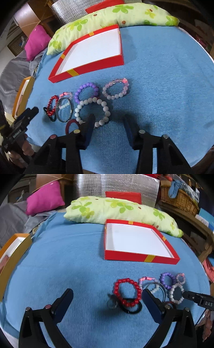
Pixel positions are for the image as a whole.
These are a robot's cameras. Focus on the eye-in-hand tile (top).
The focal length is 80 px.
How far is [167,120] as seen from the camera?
0.101 m

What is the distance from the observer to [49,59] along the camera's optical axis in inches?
19.03

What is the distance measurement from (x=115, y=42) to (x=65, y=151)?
13.20 inches

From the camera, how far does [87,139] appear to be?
0.075 meters

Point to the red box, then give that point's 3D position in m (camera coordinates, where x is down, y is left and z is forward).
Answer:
(93,66), at (-0.066, 0.036, 0.188)

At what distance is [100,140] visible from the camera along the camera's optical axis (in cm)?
12.6

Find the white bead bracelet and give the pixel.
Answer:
[93, 111]

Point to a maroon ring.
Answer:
(70, 126)

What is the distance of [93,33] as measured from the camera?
0.317m

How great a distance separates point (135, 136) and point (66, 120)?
0.158 meters

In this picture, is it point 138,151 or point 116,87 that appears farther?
point 116,87

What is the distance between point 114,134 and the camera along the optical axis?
0.124 metres

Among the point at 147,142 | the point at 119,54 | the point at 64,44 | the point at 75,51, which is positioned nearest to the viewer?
the point at 147,142

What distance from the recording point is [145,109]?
123mm

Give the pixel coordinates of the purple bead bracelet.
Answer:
[86,92]

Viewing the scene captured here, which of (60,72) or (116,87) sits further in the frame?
(60,72)

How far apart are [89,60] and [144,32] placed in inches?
9.48

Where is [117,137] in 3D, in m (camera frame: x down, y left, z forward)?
(0.069, -0.015, 0.120)

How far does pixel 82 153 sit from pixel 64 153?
0.052m

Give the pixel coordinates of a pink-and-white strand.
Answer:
(66, 94)

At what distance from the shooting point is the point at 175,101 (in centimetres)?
10.7

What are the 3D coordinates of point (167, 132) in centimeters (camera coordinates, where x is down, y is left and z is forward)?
(5.9, -9.3, 9.4)

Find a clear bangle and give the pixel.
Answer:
(65, 109)
